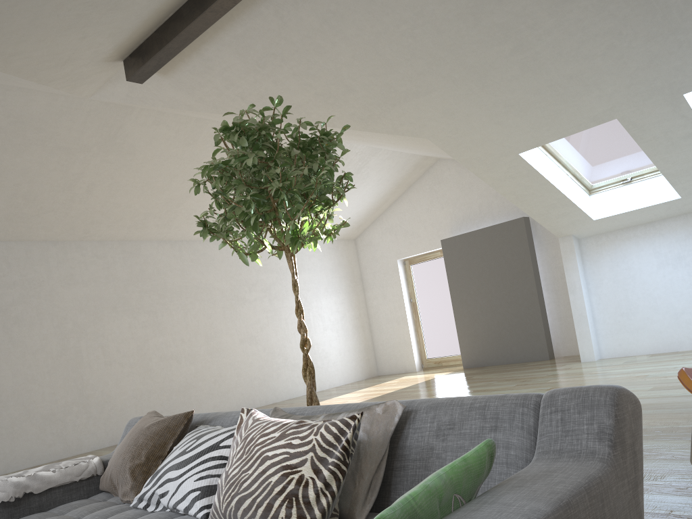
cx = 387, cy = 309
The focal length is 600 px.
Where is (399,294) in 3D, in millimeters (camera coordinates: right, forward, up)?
(233, 11432, 285)

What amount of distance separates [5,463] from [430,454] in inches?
283

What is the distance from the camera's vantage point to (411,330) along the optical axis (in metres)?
11.4

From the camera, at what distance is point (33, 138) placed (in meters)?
6.15

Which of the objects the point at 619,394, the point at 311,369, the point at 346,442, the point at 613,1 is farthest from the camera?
the point at 613,1

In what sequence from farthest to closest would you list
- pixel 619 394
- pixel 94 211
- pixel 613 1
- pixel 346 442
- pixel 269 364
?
pixel 269 364 > pixel 94 211 > pixel 613 1 > pixel 346 442 > pixel 619 394

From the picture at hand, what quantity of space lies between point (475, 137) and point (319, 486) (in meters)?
5.21

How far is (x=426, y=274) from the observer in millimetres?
11230

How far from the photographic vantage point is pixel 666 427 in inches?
148

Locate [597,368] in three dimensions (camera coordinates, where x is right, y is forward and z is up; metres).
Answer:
(2.52, 7.18, -0.71)

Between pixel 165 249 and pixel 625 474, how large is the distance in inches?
339

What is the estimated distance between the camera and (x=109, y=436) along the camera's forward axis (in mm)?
7939

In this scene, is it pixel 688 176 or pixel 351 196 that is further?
pixel 351 196

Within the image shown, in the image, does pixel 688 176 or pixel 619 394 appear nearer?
pixel 619 394

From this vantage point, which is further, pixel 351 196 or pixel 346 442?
pixel 351 196

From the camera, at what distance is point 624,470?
4.44 ft

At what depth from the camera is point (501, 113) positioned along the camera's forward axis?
571 cm

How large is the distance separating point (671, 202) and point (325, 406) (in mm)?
6287

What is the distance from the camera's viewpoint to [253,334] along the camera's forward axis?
9.89m

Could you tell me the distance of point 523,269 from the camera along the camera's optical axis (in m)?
9.34

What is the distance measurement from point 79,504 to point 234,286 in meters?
7.43

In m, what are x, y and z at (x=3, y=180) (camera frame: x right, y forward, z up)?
(-4.15, 6.48, 1.39)

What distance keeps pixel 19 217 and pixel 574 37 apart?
21.0ft
